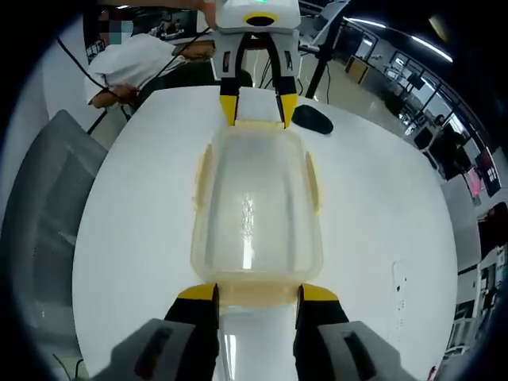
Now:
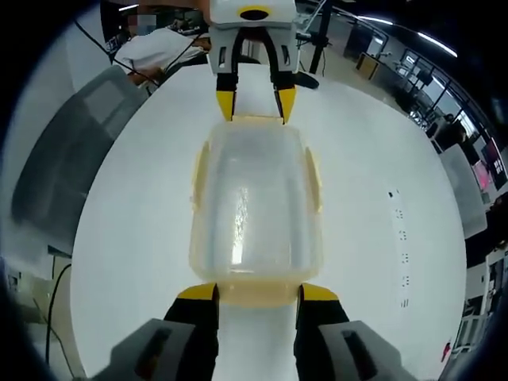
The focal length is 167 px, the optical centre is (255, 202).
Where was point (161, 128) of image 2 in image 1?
[126, 227]
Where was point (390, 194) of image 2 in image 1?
[398, 285]
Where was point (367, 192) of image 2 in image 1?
[378, 297]
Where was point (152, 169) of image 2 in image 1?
[134, 302]
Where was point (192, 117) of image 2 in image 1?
[164, 210]
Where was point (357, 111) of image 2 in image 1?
[375, 164]
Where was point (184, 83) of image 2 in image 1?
[152, 126]
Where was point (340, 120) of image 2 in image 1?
[360, 191]
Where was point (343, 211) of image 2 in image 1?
hidden
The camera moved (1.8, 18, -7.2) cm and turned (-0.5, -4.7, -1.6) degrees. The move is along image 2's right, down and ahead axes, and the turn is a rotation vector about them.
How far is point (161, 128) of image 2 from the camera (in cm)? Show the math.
Match in image 1: (126, 227)
Lens distortion: too large to triangulate
Depth by eye ≈ 27.5 cm
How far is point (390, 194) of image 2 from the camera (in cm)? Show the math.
Match in image 1: (398, 285)
Lens distortion: too large to triangulate
Depth by eye ≈ 24.9 cm
